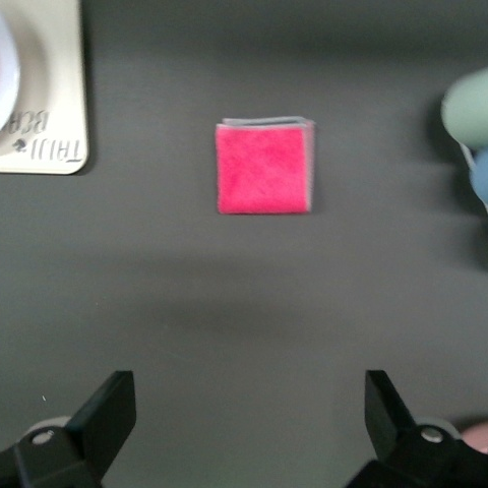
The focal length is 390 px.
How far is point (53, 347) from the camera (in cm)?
62.2
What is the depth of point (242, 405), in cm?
59.9
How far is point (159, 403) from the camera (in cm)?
61.8
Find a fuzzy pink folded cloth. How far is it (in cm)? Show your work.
Position in the image: (262, 168)
Edge pixels: (217, 165), (313, 165)
Size in pixels = 313 − 217 = 96 px
Actual size ≈ 12.6 cm
Depth = focal length × actual size ÷ size in pixels = 390 × 12.6 ÷ 96 = 51.2 cm
